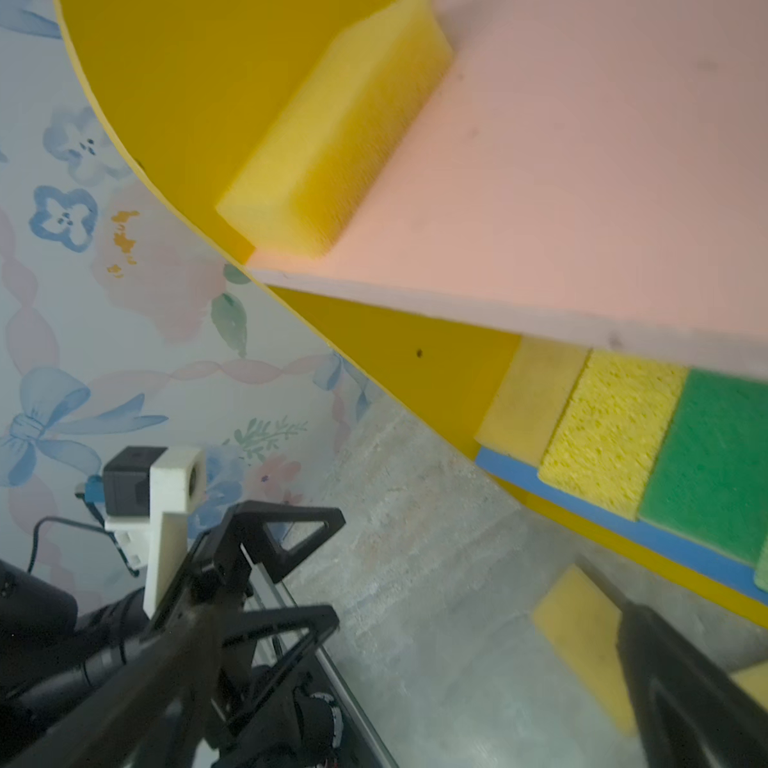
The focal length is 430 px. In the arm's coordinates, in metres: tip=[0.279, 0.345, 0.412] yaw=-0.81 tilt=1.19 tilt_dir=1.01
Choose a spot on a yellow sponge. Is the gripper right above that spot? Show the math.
Yellow sponge: at (603, 449)
Spot straight below the gripper: (414, 629)
Error right in the image ≈ 0.024 m
Error up in the image ≈ 0.144 m
Image right, in the arm's axes = (cos(yaw), sin(yaw)) = (cos(-0.81), sin(-0.81)) = (0.689, -0.724)
Image up, in the arm's axes = (-sin(yaw), cos(yaw)) = (0.724, 0.689)
Move = error right * image right + error up * image up = 0.024 * (0.689, -0.724) + 0.144 * (0.724, 0.689) = (0.121, 0.082) m
New position = tip + move = (0.279, 0.345) + (0.121, 0.082) = (0.400, 0.427) m
Length of the move = sqrt(0.121^2 + 0.082^2) = 0.146 m
Lined up (within 0.02 m)? 0.146 >= 0.02, so no
